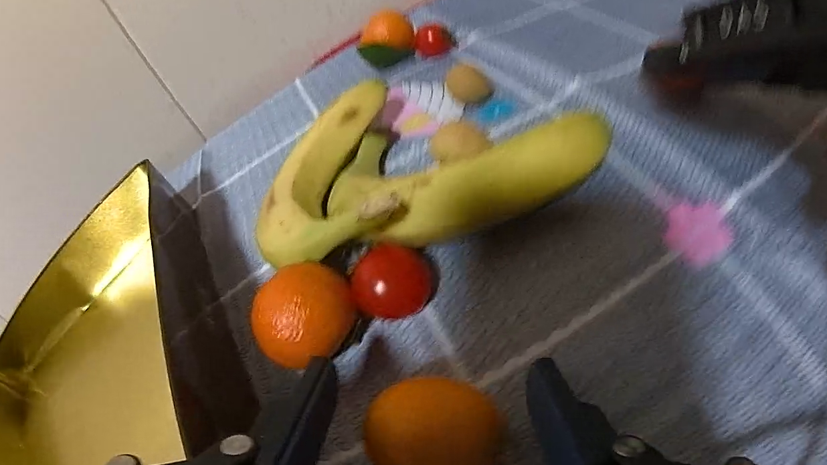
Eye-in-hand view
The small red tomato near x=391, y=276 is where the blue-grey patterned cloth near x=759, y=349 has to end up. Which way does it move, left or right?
left
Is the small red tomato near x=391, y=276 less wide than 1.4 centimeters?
No.
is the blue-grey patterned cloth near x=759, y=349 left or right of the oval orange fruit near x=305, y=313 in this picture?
right
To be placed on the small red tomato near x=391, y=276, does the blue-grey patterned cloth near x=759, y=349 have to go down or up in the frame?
up
